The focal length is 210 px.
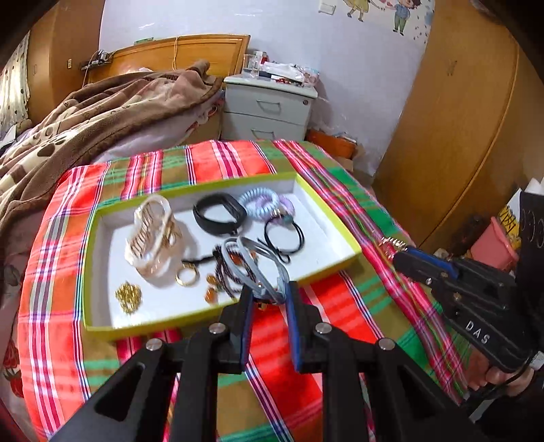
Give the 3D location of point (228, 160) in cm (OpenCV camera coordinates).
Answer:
(-7.0, -12.5, 33.5)

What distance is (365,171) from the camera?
4.566 feet

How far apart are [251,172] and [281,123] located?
0.647m

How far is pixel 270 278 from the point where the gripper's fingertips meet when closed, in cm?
8.0

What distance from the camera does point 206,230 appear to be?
0.230m

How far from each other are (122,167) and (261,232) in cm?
28.0

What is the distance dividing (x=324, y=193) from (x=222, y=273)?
0.712 feet

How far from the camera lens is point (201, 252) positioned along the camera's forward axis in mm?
215

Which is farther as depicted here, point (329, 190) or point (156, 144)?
point (156, 144)

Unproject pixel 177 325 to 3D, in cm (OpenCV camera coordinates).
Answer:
(-7.6, 7.6, 15.1)

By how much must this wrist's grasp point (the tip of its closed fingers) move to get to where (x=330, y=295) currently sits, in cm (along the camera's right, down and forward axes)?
(6.7, 3.1, 8.1)

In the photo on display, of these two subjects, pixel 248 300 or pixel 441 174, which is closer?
pixel 248 300

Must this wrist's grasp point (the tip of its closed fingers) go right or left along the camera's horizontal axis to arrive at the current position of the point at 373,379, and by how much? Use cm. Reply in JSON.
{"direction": "right", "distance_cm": 3.8}

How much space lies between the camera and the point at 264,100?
0.767m

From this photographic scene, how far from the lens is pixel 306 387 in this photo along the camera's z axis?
142 millimetres

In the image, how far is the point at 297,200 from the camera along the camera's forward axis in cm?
30.6

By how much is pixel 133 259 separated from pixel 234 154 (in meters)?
0.268

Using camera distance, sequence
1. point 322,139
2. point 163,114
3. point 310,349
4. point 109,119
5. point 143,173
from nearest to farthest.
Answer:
1. point 310,349
2. point 143,173
3. point 109,119
4. point 163,114
5. point 322,139

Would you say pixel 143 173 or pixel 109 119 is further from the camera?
pixel 109 119

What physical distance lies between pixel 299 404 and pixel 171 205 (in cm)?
25.3

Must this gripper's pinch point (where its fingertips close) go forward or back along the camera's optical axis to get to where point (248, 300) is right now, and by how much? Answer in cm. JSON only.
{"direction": "back", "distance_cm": 3.0}

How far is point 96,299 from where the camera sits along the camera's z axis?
142 mm

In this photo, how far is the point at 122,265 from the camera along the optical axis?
0.184 meters

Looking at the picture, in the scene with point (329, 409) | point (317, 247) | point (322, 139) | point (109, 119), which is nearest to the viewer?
point (329, 409)

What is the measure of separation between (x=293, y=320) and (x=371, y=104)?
144.8 cm

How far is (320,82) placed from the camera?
102.2 cm

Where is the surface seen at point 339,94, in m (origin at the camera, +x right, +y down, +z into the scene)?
(0.439, -0.876, 1.048)
